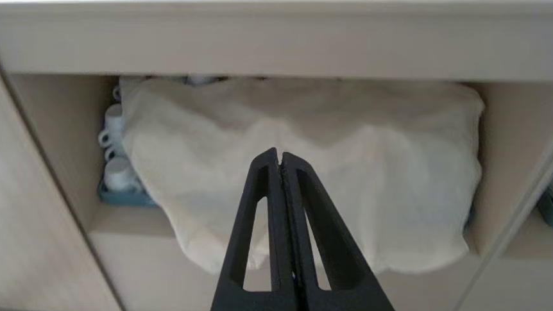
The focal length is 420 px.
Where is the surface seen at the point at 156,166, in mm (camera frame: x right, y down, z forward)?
(-243, 22, 833)

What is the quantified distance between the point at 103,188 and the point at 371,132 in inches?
22.83

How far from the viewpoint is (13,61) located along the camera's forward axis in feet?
1.917

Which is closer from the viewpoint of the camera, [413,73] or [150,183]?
[413,73]

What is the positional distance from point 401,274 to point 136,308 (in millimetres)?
670

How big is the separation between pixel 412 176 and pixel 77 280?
0.789 meters

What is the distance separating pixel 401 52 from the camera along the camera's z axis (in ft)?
1.796

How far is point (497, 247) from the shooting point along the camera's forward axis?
2.630ft

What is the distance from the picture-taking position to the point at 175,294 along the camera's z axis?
3.262 ft

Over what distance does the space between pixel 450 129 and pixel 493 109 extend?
0.085m

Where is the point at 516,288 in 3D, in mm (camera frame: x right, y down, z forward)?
(494, 277, 886)

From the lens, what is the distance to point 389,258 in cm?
82.6

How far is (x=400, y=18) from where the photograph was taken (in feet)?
1.697

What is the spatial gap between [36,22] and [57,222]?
1.401ft

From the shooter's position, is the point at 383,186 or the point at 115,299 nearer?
the point at 383,186

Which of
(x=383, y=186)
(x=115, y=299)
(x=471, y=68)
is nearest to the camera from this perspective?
(x=471, y=68)

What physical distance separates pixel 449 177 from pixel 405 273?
218mm

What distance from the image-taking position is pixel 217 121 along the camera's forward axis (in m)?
0.836

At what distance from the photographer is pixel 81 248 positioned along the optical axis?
33.88 inches

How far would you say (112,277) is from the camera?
96.2 cm

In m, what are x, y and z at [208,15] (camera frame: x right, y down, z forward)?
(-0.085, -0.172, 0.522)

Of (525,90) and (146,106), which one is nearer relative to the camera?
(525,90)

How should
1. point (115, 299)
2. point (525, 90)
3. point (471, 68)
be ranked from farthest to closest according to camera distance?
point (115, 299) → point (525, 90) → point (471, 68)
